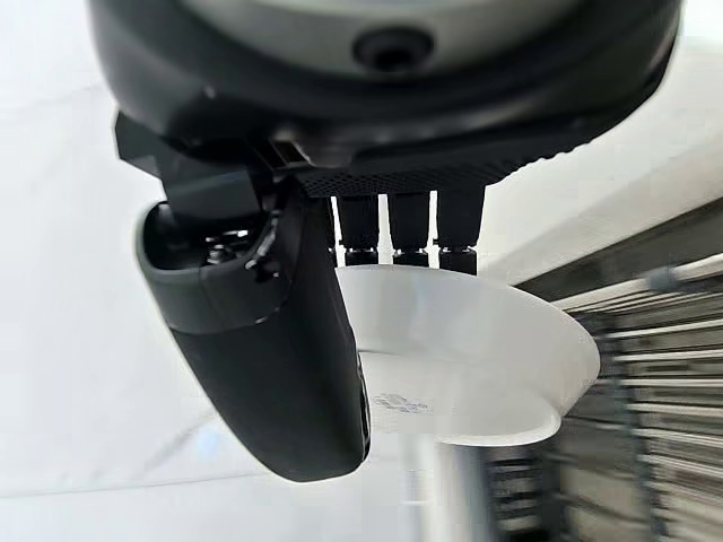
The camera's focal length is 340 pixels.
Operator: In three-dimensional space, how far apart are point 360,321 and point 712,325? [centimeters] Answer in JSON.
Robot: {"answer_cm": 17.7}
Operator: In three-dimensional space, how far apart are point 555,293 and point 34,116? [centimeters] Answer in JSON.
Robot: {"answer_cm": 72.3}
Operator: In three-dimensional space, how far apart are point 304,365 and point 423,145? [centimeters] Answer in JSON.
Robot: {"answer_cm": 4.2}
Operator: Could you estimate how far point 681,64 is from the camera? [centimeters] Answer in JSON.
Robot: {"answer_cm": 12.2}
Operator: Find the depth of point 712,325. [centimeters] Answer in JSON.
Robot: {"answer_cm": 16.1}
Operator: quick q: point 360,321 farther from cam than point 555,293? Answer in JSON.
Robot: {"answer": false}
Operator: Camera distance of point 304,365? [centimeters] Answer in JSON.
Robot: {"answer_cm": 6.2}
